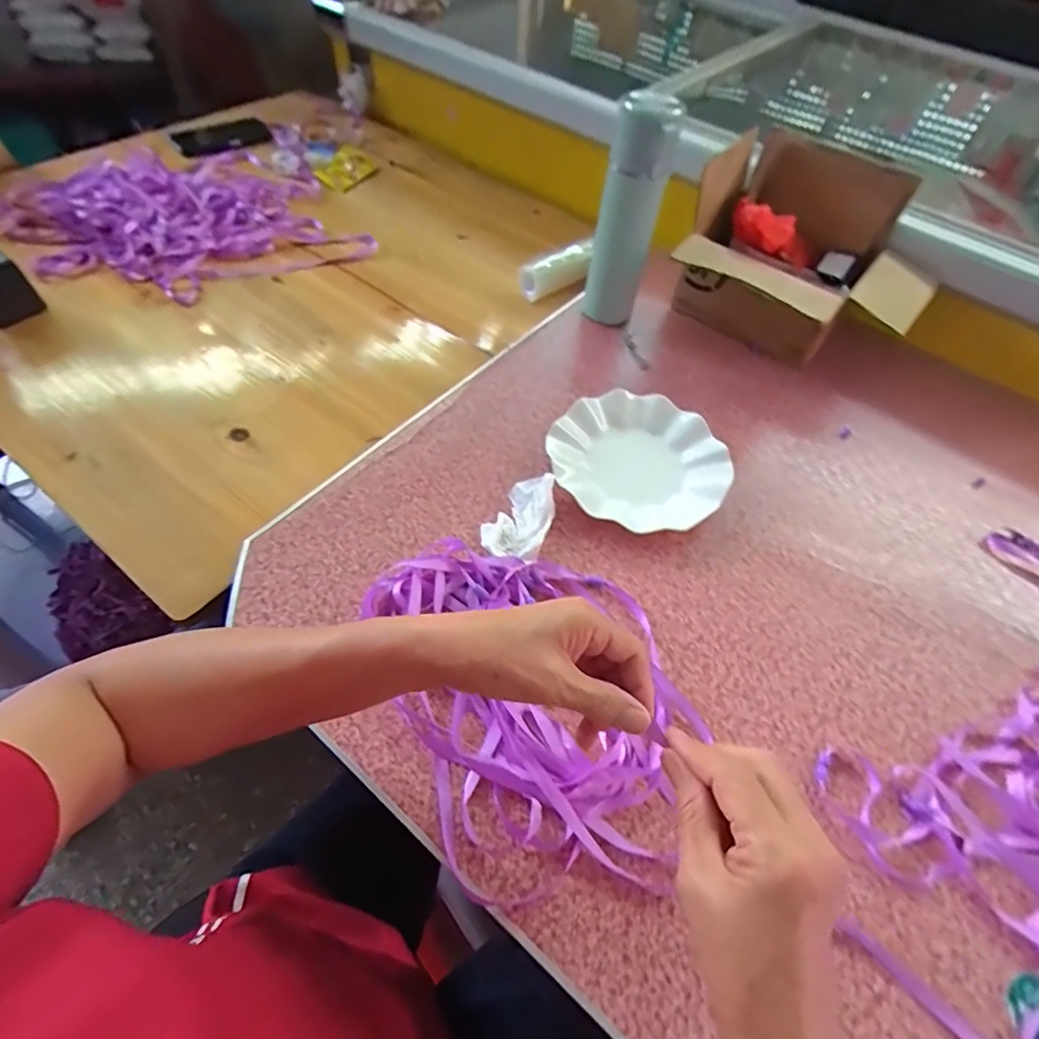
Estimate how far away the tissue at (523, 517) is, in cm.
52.7
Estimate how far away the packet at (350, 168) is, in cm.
93.3
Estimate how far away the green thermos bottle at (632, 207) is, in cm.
63.8
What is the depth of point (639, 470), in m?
0.56
